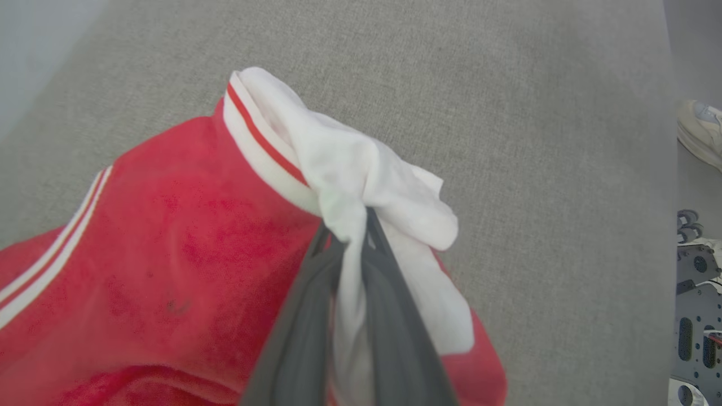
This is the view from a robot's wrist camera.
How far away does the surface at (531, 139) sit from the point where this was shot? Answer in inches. Roughly 7.2 inches from the viewpoint.
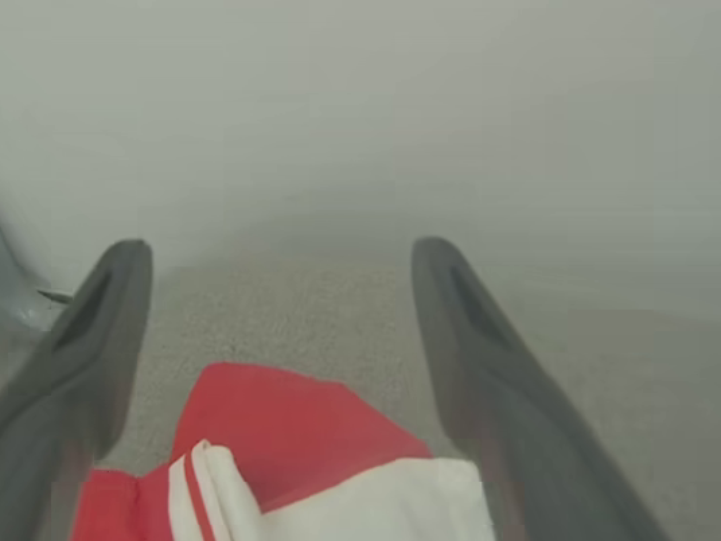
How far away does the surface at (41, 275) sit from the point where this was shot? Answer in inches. Roughly 31.9 inches from the viewpoint.
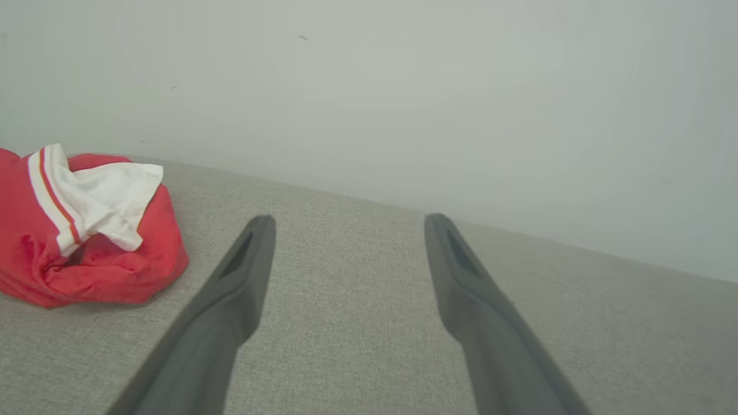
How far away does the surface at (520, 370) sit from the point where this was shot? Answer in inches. Roughly 2.5 inches from the viewpoint.
